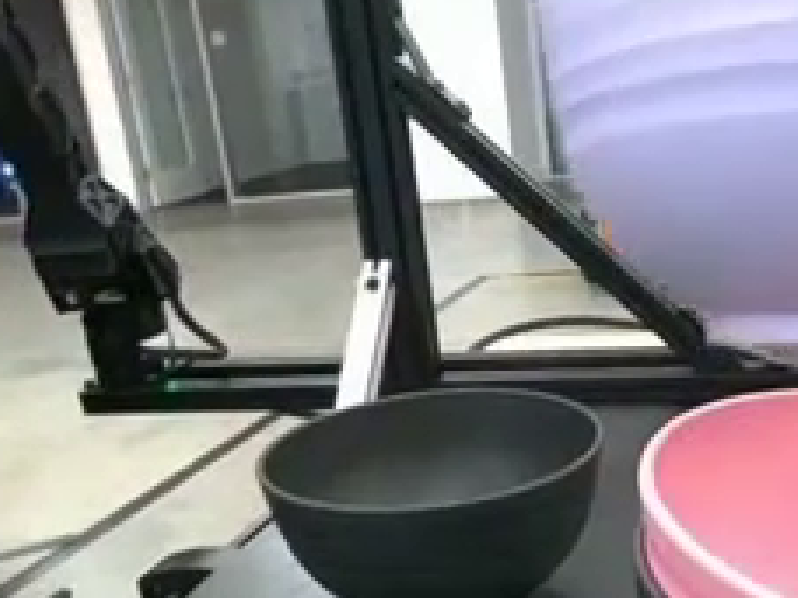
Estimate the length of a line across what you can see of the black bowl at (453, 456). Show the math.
Actual size ~ 12.7 cm
Opposite edges: (287, 543), (596, 466)
Apparent size = sqrt((596 - 287)**2 + (543 - 466)**2) = 318 px
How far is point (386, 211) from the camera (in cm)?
75.8
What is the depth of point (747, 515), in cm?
31.6
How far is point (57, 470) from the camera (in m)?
3.390
